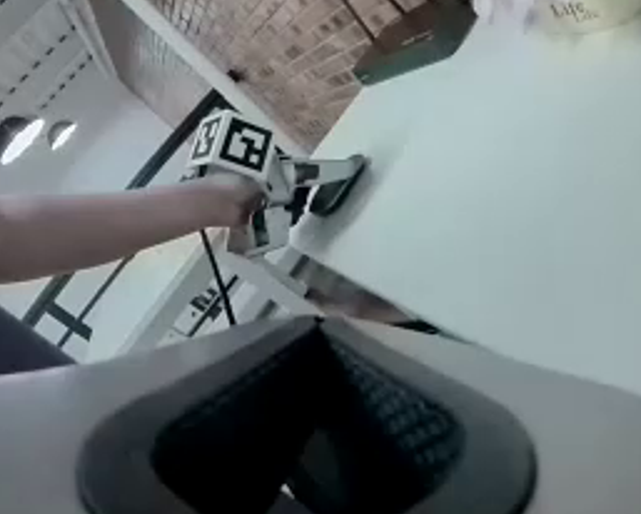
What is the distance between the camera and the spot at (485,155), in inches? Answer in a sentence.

From where the picture was taken, the spot at (485,155) is about 13.3 inches away.

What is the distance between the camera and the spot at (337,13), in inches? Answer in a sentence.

From where the picture was taken, the spot at (337,13) is about 36.2 inches away.

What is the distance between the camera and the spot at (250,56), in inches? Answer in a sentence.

From where the picture was taken, the spot at (250,56) is about 61.4 inches away.

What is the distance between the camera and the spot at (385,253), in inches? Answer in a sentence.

From where the picture was taken, the spot at (385,253) is about 15.2 inches away.

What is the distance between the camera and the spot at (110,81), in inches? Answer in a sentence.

From where the picture was taken, the spot at (110,81) is about 135.4 inches away.

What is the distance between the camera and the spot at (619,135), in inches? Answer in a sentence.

From where the picture was taken, the spot at (619,135) is about 8.8 inches away.

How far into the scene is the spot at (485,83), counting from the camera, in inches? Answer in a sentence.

The depth of the spot at (485,83) is 15.5 inches.

